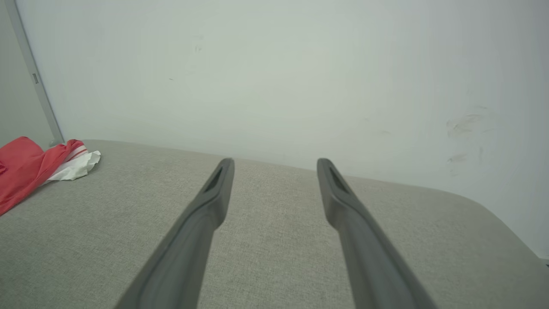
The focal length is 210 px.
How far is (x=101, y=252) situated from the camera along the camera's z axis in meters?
0.26

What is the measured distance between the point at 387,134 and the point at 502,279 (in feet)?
1.28

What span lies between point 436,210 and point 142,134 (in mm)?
900

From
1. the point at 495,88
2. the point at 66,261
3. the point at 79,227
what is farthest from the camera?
the point at 495,88

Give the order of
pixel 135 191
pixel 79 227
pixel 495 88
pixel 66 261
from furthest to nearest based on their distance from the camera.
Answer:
pixel 495 88 > pixel 135 191 > pixel 79 227 > pixel 66 261

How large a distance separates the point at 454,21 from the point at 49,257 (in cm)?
83.7

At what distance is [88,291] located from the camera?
0.718 feet

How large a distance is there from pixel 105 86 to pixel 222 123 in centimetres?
45.3

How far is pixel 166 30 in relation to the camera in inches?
23.64

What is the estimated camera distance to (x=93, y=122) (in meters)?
0.81

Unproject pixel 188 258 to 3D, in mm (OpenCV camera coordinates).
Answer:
(-26, 33, 65)

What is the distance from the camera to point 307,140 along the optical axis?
25.14 inches

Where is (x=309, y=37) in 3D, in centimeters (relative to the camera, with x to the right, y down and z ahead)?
(9.0, -28.8, 52.8)

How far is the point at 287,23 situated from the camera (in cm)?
52.7

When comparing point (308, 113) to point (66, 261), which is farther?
point (308, 113)

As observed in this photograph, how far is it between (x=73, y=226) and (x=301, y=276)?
1.081 ft

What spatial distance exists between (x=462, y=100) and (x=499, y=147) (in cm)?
17.6

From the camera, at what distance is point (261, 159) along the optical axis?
0.70 metres

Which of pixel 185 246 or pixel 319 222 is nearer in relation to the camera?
pixel 185 246

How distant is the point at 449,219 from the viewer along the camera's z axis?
1.184 feet

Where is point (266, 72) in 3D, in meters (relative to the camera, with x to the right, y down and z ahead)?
(-0.022, -0.219, 0.586)

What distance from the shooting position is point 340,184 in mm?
88

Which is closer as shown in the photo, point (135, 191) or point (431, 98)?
point (135, 191)
